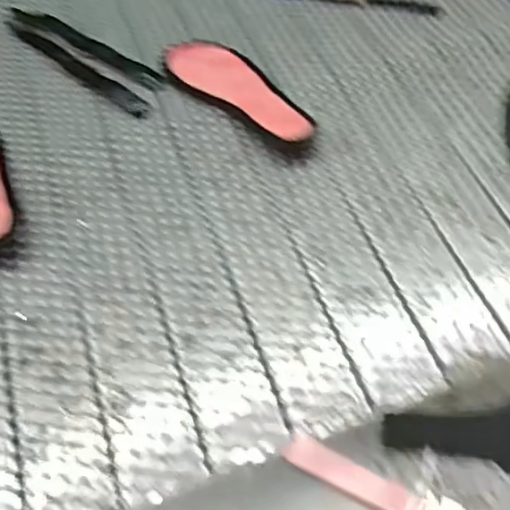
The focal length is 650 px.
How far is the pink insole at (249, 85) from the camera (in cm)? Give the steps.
Endpoints: (168, 47), (315, 132)
Real span ~ 18.4 cm
Apparent span = sqrt((315 - 168)**2 + (132 - 47)**2) = 170 px
Depth = focal length * real span / apparent span = 650 * 18.4 / 170 = 70.4 cm
